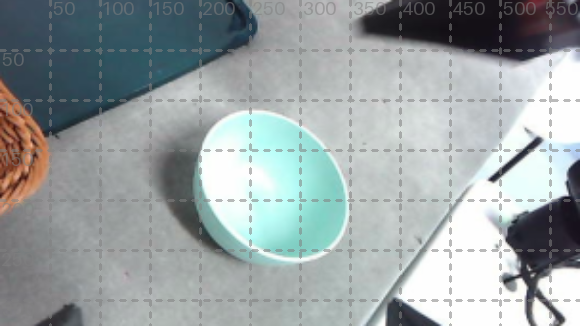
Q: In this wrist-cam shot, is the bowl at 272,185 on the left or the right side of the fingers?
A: Right.
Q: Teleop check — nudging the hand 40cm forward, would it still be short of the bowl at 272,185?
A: No.
